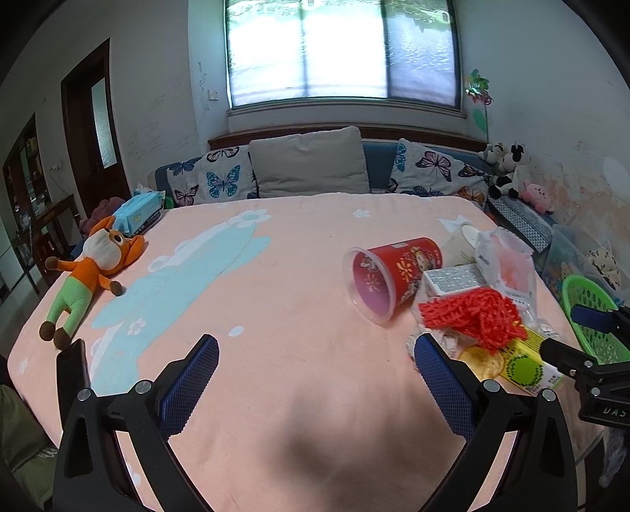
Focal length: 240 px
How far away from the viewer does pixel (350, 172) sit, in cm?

114.4 centimetres

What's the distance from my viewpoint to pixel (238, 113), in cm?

166.3 centimetres

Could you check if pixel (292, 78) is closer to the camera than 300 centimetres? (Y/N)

Y

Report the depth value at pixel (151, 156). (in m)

1.336 metres

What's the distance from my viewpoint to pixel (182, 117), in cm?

119.8 centimetres

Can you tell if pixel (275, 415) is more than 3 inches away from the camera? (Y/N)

Y

